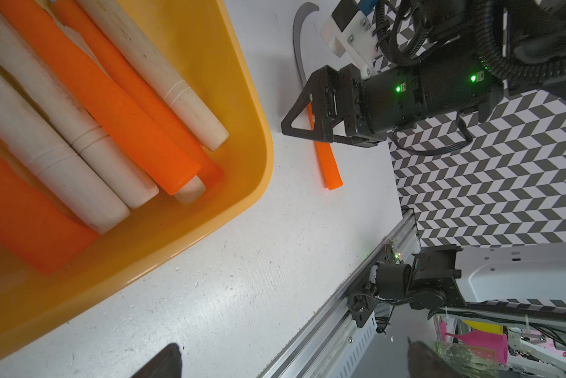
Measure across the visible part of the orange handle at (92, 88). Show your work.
Real size ≈ 2.2 cm
Endpoints: (80, 101), (106, 75)
Apparent size = √((106 − 80)² + (101 − 75)²) = 37 px
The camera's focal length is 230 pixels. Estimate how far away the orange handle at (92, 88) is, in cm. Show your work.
Distance from the camera = focal length × real size / apparent size = 230 × 2.2 / 37 = 13.7 cm
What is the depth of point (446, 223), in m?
0.60
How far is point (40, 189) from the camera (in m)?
0.14
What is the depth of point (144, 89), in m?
0.17
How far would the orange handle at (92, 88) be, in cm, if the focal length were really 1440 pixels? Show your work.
Distance from the camera = focal length × real size / apparent size = 1440 × 2.2 / 37 = 85.6 cm
